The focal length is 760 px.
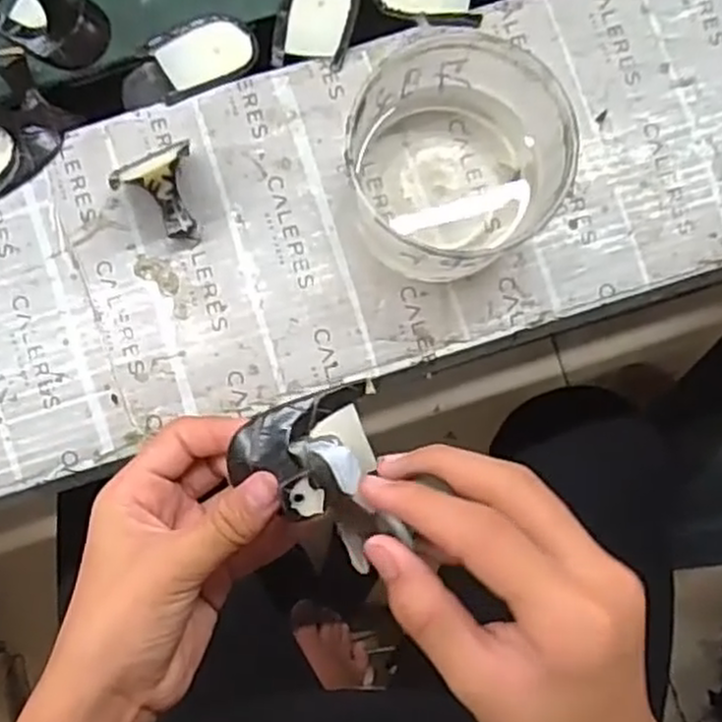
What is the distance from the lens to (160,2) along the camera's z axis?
1.690ft

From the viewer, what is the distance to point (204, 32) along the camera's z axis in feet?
1.663

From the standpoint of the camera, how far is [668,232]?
0.495 m

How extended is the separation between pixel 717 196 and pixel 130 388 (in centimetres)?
36.8

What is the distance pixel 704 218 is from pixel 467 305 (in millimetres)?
153

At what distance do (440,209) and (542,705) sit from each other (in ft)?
0.979

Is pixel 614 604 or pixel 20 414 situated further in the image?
pixel 20 414

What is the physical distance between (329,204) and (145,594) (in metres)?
0.273

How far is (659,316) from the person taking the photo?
4.995ft

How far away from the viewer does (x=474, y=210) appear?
0.466 meters

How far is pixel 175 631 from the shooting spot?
0.289 metres

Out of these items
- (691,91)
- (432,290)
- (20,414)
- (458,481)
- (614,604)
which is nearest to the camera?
(614,604)

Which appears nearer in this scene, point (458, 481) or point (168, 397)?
point (458, 481)

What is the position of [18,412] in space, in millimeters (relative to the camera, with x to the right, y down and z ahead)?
(-200, 31, 422)

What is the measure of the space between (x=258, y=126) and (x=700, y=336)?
3.594 feet

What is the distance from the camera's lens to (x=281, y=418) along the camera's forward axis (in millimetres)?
309

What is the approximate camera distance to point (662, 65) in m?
0.520

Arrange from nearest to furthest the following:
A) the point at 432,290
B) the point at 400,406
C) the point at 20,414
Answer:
the point at 20,414 < the point at 432,290 < the point at 400,406

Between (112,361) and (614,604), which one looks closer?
(614,604)

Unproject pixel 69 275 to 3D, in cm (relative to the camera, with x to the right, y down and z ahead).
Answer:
(-17.4, -4.8, 44.5)

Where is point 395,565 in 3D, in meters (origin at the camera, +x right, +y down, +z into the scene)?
(0.012, 0.072, 0.256)

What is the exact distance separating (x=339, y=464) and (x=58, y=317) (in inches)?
9.41

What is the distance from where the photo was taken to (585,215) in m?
0.490
